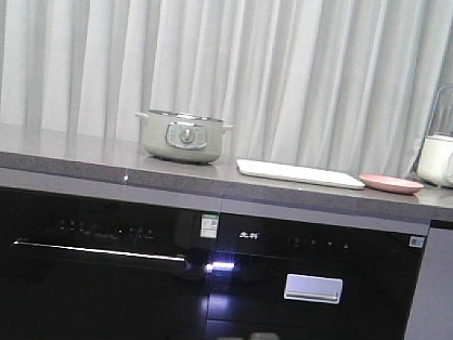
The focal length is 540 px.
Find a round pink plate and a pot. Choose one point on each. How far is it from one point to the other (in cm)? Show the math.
Round pink plate: pixel (383, 183), depth ≈ 160.6 cm
Pot: pixel (176, 135), depth ≈ 155.3 cm
Gap in the image plane ≈ 62.7 cm
Depth gap = 160.6 − 155.3 = 5.3 cm
Straight-line distance = √(gap in the image plane² + depth gap²) = √(62.7² + 5.3²) = 62.9 cm
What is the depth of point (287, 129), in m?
2.015
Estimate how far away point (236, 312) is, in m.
1.524
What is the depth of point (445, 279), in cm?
155.0
